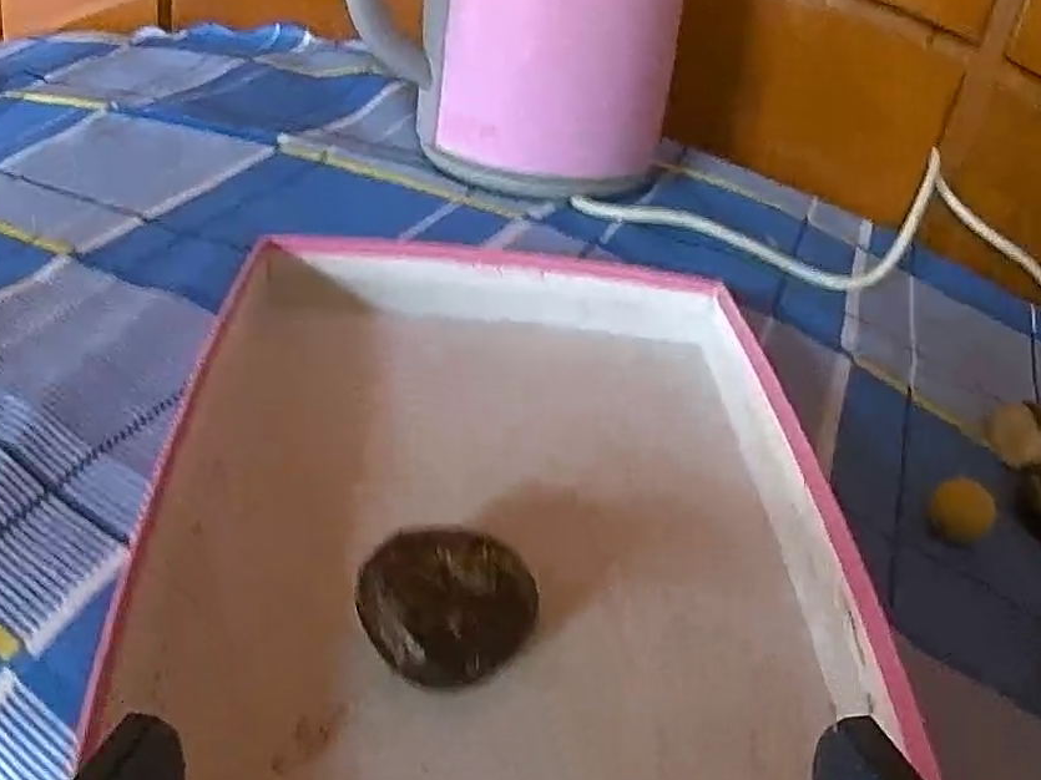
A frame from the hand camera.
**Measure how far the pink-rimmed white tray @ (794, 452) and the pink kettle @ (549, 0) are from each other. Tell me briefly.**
roughly 10.3 inches

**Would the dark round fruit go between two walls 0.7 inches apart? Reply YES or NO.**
NO

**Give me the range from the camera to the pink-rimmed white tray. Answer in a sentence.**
Its depth is about 9.1 inches.

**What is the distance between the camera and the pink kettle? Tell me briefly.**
12.8 inches from the camera.

